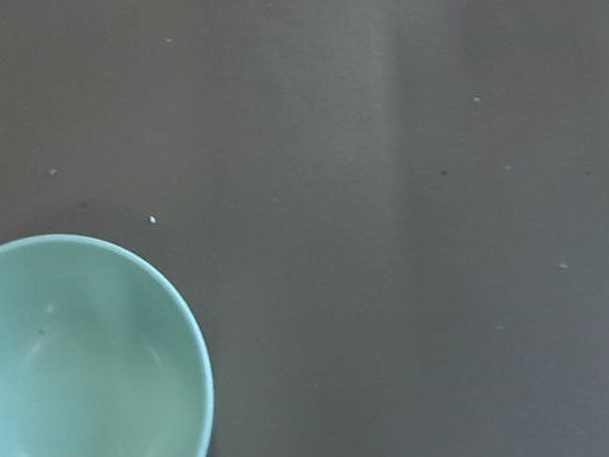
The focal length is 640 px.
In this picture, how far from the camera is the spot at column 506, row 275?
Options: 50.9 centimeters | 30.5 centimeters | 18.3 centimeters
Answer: 30.5 centimeters
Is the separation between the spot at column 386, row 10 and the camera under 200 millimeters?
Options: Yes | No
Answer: No
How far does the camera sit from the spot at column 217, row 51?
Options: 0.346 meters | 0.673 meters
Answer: 0.346 meters
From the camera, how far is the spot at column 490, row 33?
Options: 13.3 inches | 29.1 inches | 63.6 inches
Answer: 13.3 inches
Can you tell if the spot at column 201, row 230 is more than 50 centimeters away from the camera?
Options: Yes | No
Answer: No
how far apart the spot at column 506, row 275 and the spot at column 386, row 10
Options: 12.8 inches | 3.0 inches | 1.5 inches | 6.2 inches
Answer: 6.2 inches
